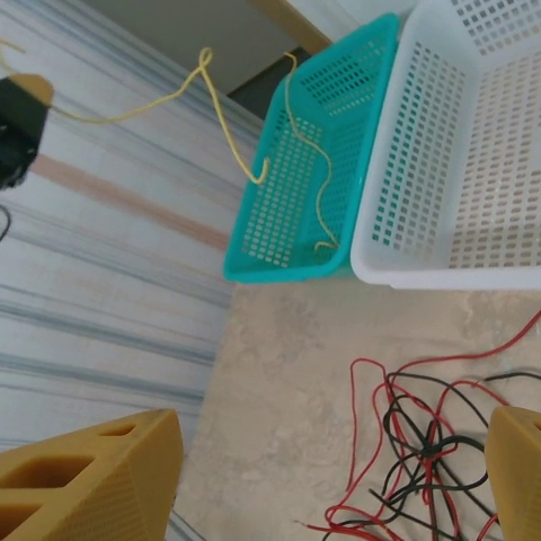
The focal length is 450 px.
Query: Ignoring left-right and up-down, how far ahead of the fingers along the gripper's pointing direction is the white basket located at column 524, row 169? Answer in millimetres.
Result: 380 mm
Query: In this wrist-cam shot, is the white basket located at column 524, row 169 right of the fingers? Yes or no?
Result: Yes
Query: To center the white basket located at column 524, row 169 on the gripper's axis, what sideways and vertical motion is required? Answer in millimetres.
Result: Right 192 mm; down 40 mm
